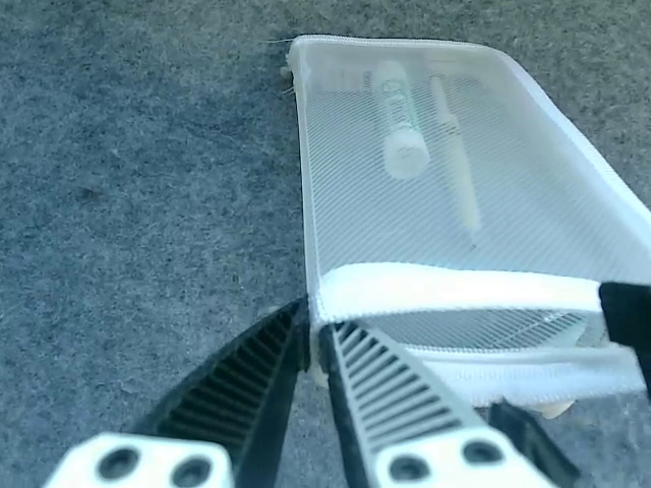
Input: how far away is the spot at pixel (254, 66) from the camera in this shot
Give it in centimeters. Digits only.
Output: 28.2
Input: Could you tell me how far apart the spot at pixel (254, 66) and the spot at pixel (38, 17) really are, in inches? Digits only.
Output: 5.6
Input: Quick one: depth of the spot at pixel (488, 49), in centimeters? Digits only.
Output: 27.5
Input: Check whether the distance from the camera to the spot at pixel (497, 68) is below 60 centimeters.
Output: Yes.
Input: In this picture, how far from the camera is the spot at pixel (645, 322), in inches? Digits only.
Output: 4.6
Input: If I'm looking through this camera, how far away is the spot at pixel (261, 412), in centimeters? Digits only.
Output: 9.0
